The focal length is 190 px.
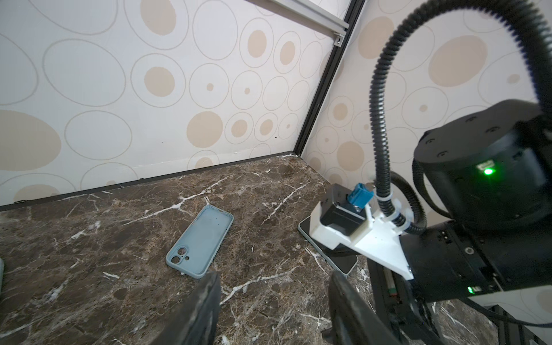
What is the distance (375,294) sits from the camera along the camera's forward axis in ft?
0.557

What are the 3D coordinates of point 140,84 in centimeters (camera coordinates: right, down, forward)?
(-26.8, -16.6, 38.9)

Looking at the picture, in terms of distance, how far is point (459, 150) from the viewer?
0.129 m

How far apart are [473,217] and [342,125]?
0.620 m

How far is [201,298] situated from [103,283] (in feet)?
1.102

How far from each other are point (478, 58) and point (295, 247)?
0.585 meters

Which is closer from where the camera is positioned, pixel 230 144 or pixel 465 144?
pixel 465 144

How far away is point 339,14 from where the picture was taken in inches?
23.28

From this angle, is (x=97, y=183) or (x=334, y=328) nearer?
(x=334, y=328)

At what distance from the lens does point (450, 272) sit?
0.509 ft

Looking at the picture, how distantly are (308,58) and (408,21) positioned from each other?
0.579m

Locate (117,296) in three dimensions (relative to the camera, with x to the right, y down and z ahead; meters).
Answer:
(-0.231, 0.172, 0.286)

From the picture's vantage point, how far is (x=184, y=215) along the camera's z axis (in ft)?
1.390

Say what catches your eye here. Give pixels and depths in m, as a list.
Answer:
- blue-grey phone case (200, 242): 0.385 m

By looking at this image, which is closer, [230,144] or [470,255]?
[470,255]

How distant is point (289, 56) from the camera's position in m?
0.575

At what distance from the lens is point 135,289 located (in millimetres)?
299

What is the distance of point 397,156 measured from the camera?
0.602m
